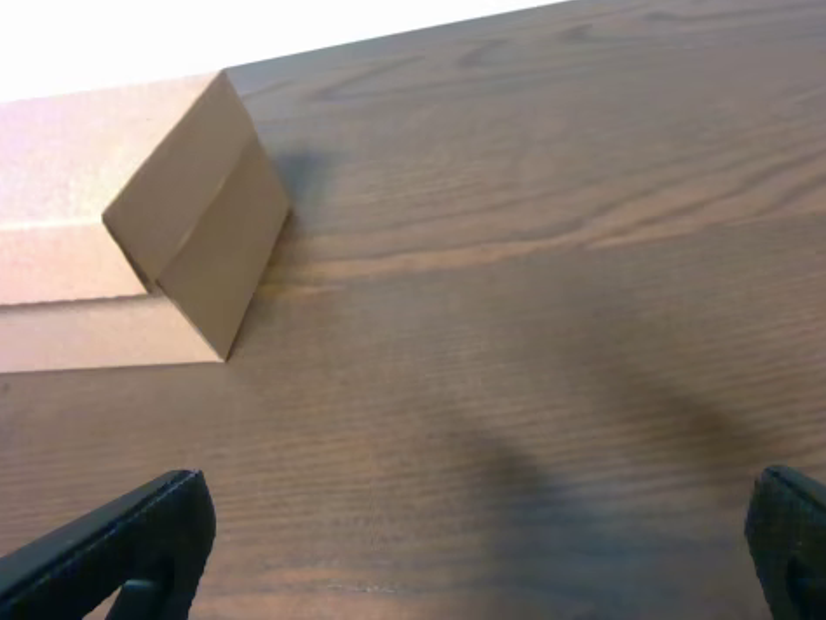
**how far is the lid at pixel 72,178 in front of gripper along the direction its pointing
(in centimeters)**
17.7 cm.

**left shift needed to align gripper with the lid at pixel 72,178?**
Yes.

